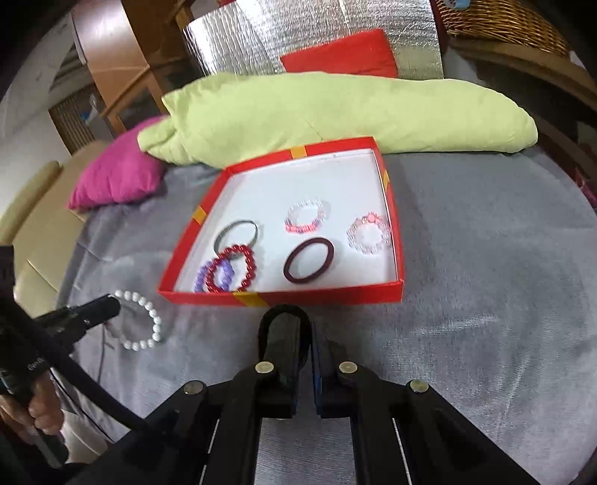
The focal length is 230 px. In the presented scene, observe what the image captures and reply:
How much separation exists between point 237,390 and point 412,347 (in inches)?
5.31

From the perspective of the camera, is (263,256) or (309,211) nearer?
(263,256)

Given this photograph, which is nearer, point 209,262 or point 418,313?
point 418,313

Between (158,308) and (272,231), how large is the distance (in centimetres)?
18.5

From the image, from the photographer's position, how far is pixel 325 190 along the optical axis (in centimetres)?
28.8

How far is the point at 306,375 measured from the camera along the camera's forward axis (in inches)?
6.38

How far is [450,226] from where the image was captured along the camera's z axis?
204mm

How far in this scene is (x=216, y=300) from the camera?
21.8 centimetres

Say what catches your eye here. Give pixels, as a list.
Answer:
- black band (285, 312)

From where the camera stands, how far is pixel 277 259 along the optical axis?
23.8 cm

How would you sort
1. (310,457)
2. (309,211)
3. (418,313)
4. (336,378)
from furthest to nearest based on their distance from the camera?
1. (309,211)
2. (418,313)
3. (310,457)
4. (336,378)

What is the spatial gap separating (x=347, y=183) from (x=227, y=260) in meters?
0.181

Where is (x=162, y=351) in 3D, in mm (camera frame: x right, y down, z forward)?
(-161, 102, 214)

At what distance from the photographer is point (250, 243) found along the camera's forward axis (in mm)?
262

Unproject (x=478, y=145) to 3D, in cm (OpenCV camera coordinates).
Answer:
(28.5, -19.2, 25.3)

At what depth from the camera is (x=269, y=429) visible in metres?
0.141

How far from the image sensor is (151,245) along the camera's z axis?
0.365 metres

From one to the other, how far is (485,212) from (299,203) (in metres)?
0.235
